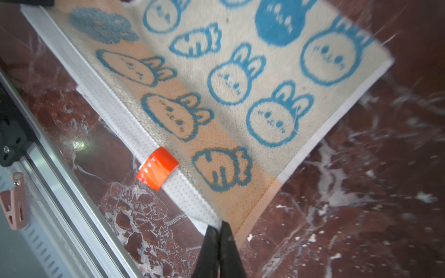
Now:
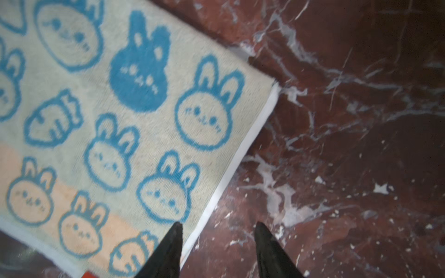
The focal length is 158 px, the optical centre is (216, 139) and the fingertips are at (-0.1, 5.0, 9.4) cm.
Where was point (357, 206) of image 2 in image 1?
[399, 206]
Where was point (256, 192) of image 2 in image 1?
[313, 168]
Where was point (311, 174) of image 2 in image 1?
[364, 166]
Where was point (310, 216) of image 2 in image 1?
[354, 203]
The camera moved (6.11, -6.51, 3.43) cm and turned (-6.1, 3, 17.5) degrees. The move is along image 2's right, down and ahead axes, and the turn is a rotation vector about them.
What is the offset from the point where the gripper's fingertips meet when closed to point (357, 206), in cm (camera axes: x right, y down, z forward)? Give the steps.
Same point in image 1: (399, 206)
Lens distortion: small
With the camera's turn undone = (399, 206) rotated by (6.1, -3, -17.5) degrees = (386, 132)
Shift in y = 132 - 206 = -74 px
Pixels from centre = 132 - 139 = -7 px
Depth = (focal length × move down - pixels from centre × move ahead) / shift = (158 × (-6.51) - (-7) × 3.43) / (-74) = (-1028.58 - (-24.01)) / (-74) = -1004.57 / (-74) = 13.6 cm
Right of the camera ≈ 12.2 cm
Down from the camera ≈ 5.4 cm
From the fingertips = (right, down, depth) - fingertips = (12.2, 5.4, 13.6) - (-0.1, 5.0, 9.4) = (12.3, 0.4, 4.2) cm
Is that point where the fingertips would close? no
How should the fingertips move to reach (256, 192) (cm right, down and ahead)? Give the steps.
Same point in image 1: (313, 168)
Lens distortion: small
With the camera's turn undone = (313, 168) rotated by (6.1, -3, -17.5) degrees = (303, 122)
Shift in y = 122 - 192 = -70 px
Pixels from centre = 122 - 139 = -17 px
Depth = (focal length × move down - pixels from centre × move ahead) / shift = (158 × (-6.51) - (-17) × 3.43) / (-70) = (-1028.58 - (-58.31)) / (-70) = -970.27 / (-70) = 13.9 cm
Right of the camera ≈ 3.5 cm
Down from the camera ≈ 4.4 cm
From the fingertips = (right, down, depth) - fingertips = (3.5, 4.4, 13.9) - (-0.1, 5.0, 9.4) = (3.6, -0.6, 4.5) cm
Is that point where the fingertips would close? no
